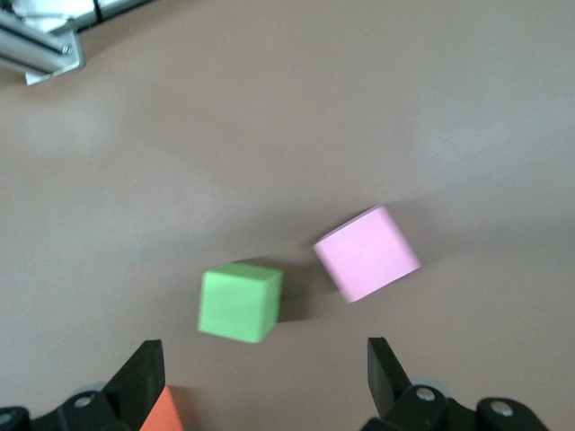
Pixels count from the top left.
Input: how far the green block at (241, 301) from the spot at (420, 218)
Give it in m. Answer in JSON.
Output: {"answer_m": 0.187}
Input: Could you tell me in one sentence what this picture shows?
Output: A green block and a pink block sit on a plain grey-brown surface, with an orange object partly hidden by black gripper fingers at the bottom and a silvery metal frame in the top left corner.
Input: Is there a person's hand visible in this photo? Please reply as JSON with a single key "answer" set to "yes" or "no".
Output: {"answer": "no"}
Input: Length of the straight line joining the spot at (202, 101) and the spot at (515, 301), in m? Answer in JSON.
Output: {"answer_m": 0.371}
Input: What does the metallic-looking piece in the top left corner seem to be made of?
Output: It seems to be made of silvery metal, perhaps aluminium.
